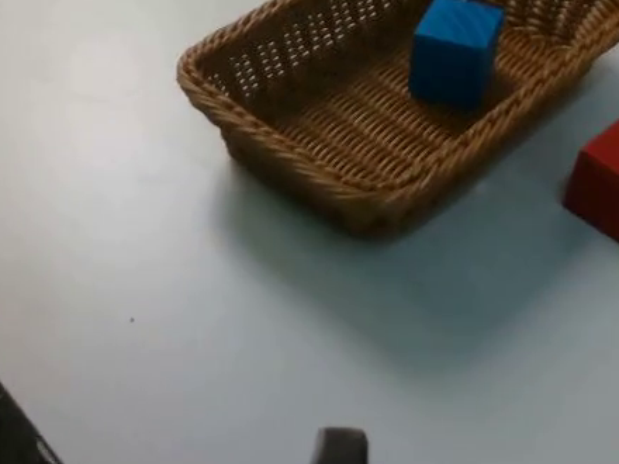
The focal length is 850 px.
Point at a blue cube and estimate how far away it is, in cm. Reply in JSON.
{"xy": [456, 35], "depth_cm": 57.0}
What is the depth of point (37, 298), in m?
0.513
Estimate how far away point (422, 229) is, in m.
0.546
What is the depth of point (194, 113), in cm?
62.0
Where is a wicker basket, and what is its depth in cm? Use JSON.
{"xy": [300, 82], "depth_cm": 62.2}
